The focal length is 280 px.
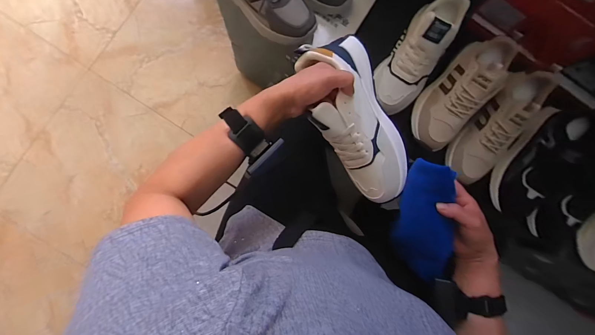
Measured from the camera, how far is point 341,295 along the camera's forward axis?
24.5 cm

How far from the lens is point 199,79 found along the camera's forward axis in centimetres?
108.2

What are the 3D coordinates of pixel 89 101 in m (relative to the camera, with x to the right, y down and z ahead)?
(-0.760, -0.241, 1.031)

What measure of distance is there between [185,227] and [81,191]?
103.3 centimetres

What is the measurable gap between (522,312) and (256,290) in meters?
1.362

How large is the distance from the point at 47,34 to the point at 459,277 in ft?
4.776

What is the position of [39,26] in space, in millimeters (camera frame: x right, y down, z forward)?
(-937, -511, 1026)

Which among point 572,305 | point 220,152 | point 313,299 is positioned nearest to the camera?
point 313,299

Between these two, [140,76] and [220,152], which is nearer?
[220,152]

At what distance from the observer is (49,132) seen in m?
1.019

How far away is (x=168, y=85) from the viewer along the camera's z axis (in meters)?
1.064

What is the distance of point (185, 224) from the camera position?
0.261 m

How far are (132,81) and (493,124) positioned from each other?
3.721 ft

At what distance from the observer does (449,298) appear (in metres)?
0.410

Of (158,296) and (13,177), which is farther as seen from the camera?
(13,177)

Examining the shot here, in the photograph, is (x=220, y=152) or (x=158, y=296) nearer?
(x=158, y=296)

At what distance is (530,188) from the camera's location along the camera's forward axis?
1.808 feet

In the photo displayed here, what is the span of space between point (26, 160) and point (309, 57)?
45.45 inches

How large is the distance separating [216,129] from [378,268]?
1.089 feet

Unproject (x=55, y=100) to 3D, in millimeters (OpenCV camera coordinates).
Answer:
(-878, -242, 1025)

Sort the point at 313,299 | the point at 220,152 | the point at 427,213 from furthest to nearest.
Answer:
the point at 427,213 > the point at 220,152 > the point at 313,299

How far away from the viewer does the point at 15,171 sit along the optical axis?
99.8cm

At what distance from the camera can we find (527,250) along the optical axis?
67.6cm
